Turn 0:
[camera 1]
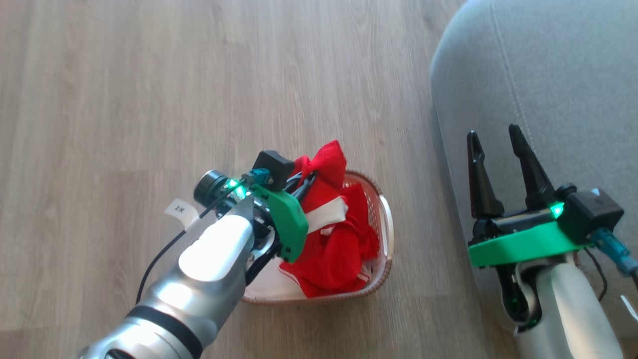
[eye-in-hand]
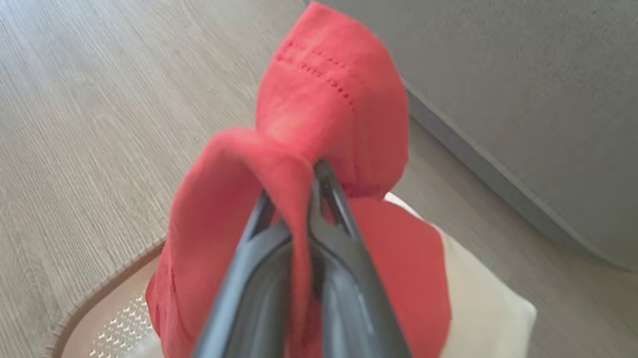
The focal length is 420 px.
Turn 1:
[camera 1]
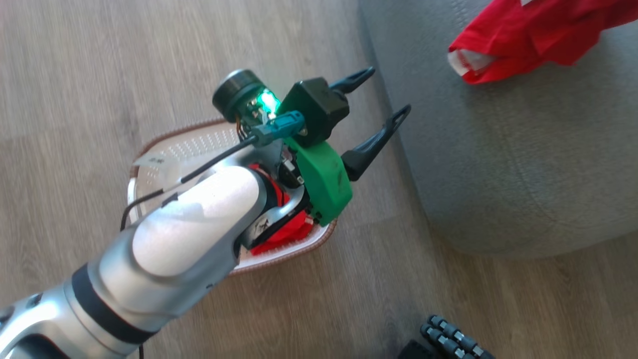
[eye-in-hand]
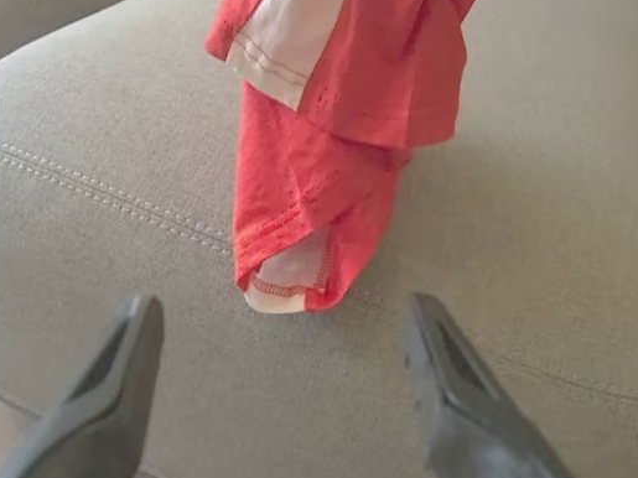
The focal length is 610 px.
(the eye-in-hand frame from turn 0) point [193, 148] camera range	0.536 m
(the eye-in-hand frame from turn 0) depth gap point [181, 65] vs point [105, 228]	0.101 m
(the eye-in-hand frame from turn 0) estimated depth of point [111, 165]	0.517 m
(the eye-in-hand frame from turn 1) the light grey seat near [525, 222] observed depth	0.366 m
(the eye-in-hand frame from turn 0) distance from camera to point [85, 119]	0.537 m
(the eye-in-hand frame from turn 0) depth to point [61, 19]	0.600 m
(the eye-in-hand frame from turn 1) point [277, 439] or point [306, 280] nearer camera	point [306, 280]
